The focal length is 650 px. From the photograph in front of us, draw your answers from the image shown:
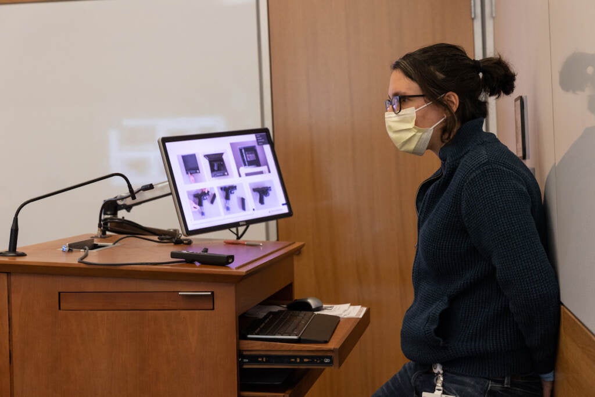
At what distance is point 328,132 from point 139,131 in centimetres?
92

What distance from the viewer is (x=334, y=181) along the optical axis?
302 cm

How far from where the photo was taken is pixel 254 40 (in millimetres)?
3033

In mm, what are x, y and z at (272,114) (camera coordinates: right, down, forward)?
(-118, -394, 3043)

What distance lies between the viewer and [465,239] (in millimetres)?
1413

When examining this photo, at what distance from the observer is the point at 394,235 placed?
2.98 metres

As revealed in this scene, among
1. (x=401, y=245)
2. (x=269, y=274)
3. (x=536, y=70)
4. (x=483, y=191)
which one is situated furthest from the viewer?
(x=401, y=245)

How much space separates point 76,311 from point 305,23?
5.90 feet

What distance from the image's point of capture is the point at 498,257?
1316mm

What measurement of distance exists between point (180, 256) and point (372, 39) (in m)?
1.65

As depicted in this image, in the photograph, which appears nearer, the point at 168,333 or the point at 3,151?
the point at 168,333

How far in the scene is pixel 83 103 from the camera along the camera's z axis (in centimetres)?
318

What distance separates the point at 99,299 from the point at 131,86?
166 cm

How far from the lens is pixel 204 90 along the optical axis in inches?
122

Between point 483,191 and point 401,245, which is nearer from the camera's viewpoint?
point 483,191

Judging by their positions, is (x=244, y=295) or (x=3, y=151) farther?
(x=3, y=151)

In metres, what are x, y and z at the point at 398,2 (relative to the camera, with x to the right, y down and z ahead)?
(0.45, -0.88, 2.93)

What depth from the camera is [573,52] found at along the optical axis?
1.15 m

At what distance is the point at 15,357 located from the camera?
69.0 inches

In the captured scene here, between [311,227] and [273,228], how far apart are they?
181mm

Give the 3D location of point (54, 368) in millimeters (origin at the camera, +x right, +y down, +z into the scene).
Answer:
(-644, 451, 1729)

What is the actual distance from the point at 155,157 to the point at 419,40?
1.36 m

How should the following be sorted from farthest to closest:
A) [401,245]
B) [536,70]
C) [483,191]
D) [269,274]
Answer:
[401,245]
[269,274]
[536,70]
[483,191]
